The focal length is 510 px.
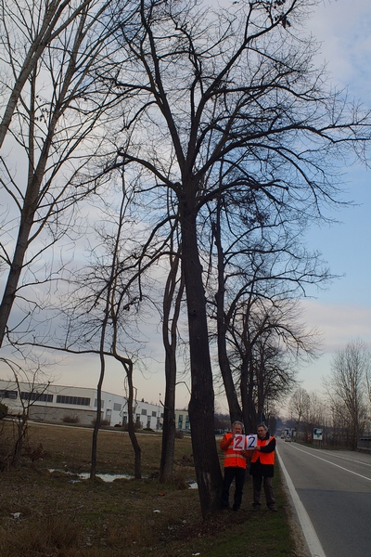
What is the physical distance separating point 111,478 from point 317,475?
25.0ft

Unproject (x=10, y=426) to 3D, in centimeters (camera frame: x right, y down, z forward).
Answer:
(-614, 520, 1809)

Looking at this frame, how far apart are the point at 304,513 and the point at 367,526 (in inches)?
52.0

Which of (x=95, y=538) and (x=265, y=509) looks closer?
(x=95, y=538)

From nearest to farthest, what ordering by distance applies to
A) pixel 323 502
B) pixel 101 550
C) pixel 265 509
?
pixel 101 550 → pixel 265 509 → pixel 323 502

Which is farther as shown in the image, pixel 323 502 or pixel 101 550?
pixel 323 502

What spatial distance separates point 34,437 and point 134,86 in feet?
87.7

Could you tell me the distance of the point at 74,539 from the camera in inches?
263

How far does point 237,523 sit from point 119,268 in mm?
5252

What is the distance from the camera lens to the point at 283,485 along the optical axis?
48.8 ft

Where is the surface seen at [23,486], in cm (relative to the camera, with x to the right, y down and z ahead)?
(-410, 528, 1305)

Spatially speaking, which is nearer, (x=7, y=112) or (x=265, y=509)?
(x=7, y=112)

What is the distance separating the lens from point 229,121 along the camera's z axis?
10.2 m

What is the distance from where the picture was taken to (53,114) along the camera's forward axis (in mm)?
6340

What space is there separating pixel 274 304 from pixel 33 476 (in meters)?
9.15

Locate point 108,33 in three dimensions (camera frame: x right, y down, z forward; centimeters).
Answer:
(-97, -306, 645)

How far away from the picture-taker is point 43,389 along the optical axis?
15406mm

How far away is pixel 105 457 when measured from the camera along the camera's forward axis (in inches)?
1016

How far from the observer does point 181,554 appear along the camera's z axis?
666 cm

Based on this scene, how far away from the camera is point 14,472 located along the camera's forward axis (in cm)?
1559

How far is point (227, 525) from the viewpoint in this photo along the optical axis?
7.81 meters

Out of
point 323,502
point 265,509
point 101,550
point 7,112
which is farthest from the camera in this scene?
point 323,502

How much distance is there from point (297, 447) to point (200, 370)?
2269 inches
